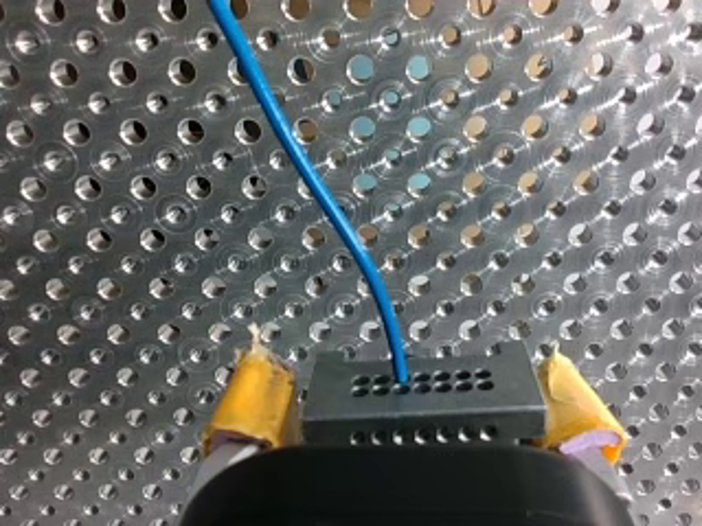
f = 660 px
[INFO] z offset the point at (110, 268) from the point at (540, 55) (m): 0.041
[INFO] lens-to-point at (180, 99) distance (m): 0.235
[INFO] the point at (62, 244) depth from viewpoint (m): 0.259
[INFO] the point at (180, 99) / the point at (110, 268) distance (m): 0.072
